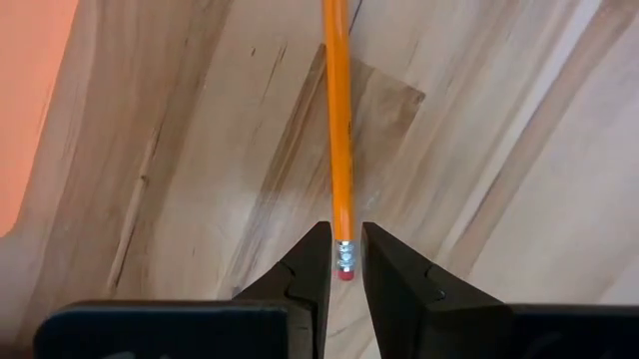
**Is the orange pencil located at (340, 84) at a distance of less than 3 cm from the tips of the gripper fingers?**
no

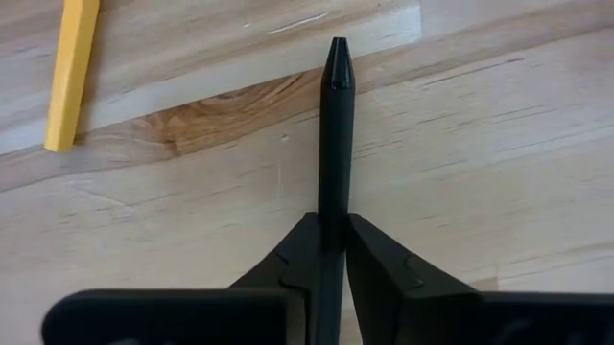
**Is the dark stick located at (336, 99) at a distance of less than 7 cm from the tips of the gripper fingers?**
yes

